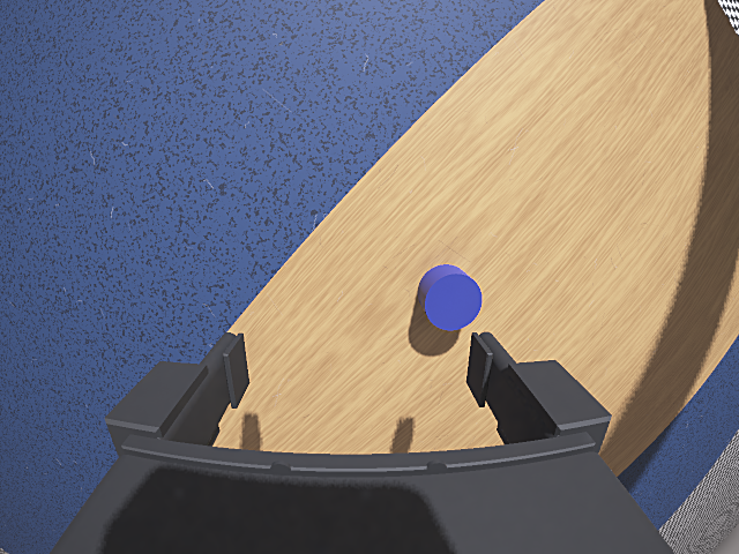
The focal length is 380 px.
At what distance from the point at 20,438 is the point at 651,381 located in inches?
23.59

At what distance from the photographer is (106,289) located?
207 millimetres

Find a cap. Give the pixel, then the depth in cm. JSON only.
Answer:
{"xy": [449, 297], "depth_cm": 19.9}

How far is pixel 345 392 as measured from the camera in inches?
9.28

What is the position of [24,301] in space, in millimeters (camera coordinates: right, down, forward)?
(-263, 19, 204)

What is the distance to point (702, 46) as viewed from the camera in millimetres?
182

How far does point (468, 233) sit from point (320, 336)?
106 mm

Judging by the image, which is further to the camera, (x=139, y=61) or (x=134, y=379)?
(x=134, y=379)

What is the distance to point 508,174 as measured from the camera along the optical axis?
0.20 meters

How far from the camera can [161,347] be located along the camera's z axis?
22.0 cm

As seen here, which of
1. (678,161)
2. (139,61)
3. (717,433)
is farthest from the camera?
(717,433)

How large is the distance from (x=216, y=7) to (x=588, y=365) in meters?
0.34

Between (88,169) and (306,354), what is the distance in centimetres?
18.5

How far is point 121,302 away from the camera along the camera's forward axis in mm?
210

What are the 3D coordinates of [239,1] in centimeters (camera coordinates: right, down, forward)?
(-7.4, -15.8, 16.8)

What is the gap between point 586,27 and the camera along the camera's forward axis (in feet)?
0.59

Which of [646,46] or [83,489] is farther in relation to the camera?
[83,489]

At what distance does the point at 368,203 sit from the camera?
0.672 ft
